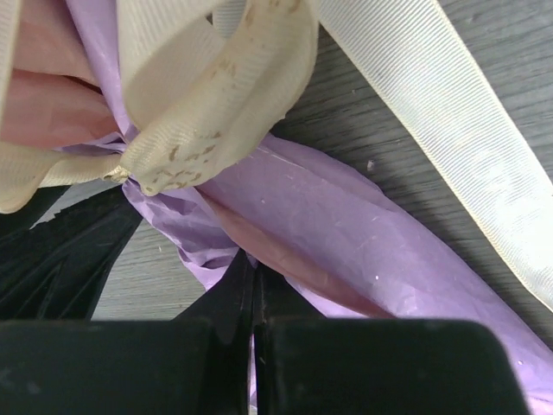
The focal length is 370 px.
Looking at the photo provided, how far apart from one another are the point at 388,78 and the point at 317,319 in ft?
0.30

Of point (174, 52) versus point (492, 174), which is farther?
point (492, 174)

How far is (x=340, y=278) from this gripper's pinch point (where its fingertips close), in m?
0.04

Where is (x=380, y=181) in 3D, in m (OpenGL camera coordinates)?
(0.035, 0.009, -0.129)

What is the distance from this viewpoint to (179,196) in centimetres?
11.7

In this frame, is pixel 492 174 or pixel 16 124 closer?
pixel 16 124

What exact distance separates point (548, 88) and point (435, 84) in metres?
0.03

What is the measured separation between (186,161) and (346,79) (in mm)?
59

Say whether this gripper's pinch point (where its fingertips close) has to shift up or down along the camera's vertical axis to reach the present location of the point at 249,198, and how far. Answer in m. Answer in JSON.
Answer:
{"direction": "up", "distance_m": 0.023}

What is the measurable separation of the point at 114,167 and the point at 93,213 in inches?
0.70

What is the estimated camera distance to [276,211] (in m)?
0.12

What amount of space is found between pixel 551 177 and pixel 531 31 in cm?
4.3

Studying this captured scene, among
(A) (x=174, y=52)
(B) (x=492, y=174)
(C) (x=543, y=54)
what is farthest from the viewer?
(B) (x=492, y=174)

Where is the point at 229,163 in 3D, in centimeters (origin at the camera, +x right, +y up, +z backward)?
(-1.2, 1.1, -9.2)

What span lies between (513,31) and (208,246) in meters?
0.10

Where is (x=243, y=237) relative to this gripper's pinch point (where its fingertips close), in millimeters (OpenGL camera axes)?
(-1, 11, 35)

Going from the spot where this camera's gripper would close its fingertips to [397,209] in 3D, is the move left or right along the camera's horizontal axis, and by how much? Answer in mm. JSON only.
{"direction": "right", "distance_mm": 48}

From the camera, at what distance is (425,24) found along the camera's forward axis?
9.9cm

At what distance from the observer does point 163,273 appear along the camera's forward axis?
0.646 ft

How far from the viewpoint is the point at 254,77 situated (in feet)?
0.24

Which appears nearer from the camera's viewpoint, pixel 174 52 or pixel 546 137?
pixel 174 52

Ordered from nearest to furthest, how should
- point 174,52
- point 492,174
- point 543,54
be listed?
1. point 174,52
2. point 543,54
3. point 492,174

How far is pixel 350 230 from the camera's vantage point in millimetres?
118

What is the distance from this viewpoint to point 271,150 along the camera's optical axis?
0.12 m

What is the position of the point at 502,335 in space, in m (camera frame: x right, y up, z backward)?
(0.080, -0.046, -0.135)

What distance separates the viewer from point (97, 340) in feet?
0.11

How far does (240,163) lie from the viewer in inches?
4.55
